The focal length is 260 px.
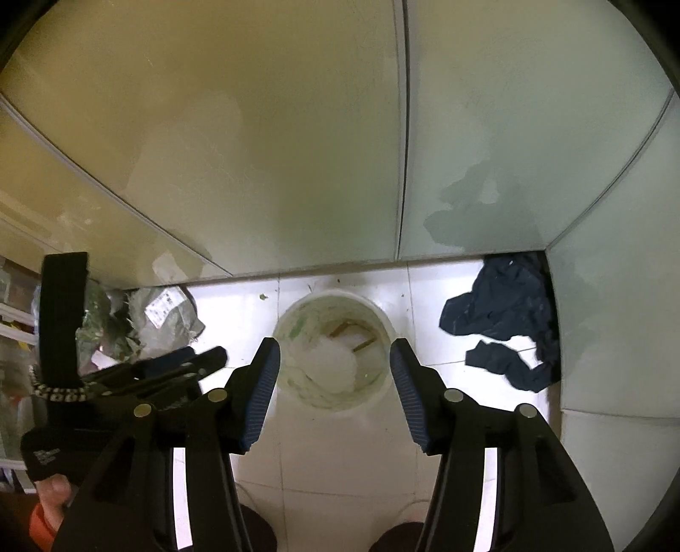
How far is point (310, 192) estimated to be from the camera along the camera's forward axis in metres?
0.253

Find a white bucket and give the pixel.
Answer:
[383, 382]

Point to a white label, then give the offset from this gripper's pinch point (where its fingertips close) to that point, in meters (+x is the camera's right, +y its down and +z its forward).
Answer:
[163, 313], offset (-0.404, 0.042, 0.392)

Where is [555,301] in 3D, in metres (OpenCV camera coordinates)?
(0.451, 0.043, 0.381)

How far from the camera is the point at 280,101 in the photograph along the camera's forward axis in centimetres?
14.2

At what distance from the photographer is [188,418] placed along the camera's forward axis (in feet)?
0.195

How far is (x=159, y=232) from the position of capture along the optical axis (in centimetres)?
30.1

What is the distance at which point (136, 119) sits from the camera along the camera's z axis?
125mm

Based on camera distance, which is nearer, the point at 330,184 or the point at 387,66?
the point at 387,66

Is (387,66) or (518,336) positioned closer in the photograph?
(387,66)

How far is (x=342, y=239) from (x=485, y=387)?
38.9cm

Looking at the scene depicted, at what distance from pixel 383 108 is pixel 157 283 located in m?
0.609

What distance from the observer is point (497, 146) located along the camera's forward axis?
0.172m

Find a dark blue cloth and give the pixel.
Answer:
(506, 314)

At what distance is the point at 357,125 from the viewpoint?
6.60 inches

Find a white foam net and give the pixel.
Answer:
(334,367)

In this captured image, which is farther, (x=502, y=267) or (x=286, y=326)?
(x=502, y=267)

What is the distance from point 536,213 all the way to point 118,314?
910 mm

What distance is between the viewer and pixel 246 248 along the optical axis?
1.255ft

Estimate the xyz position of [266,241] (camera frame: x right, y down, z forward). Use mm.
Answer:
(-94, -55, 360)

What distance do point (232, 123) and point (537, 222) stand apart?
411mm

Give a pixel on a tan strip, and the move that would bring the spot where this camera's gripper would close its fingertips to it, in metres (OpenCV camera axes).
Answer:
(345, 326), offset (0.023, 0.048, 0.343)
